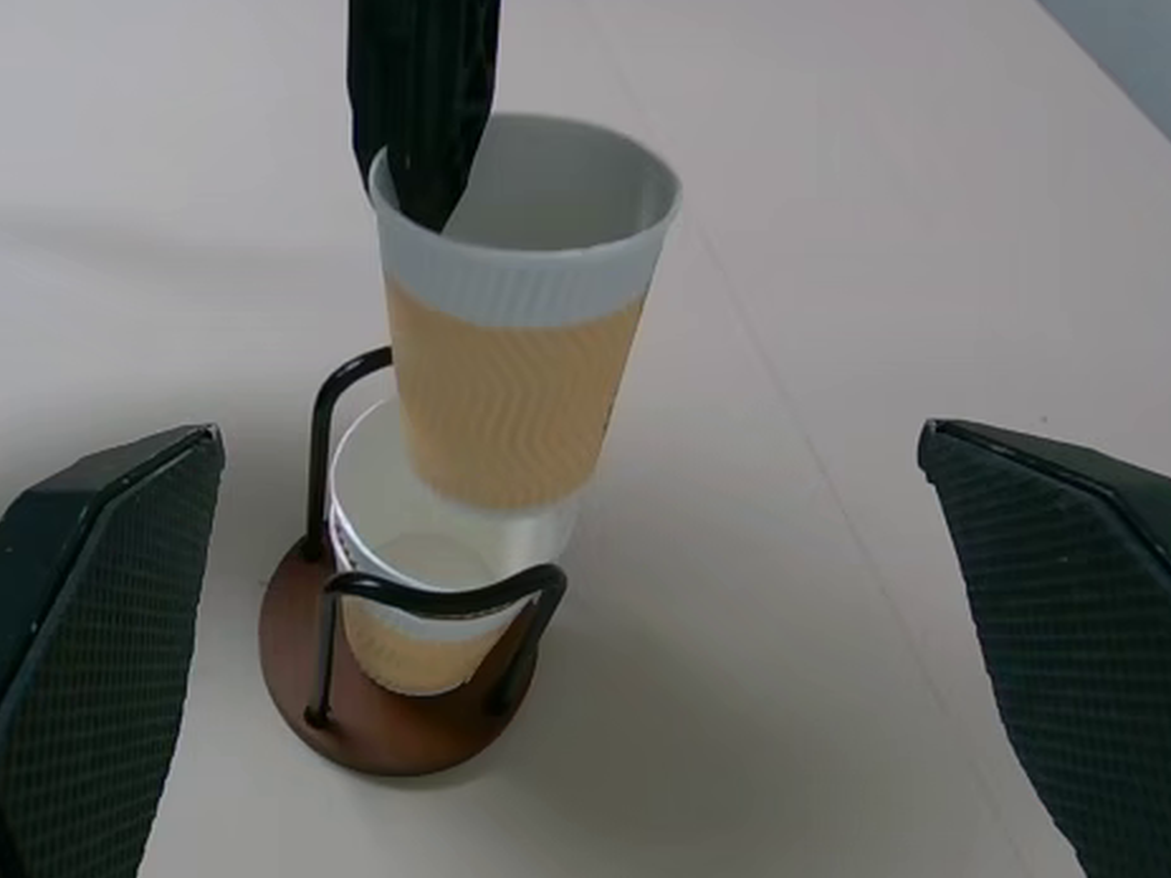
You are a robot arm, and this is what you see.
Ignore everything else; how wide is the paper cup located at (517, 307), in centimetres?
5.9 cm

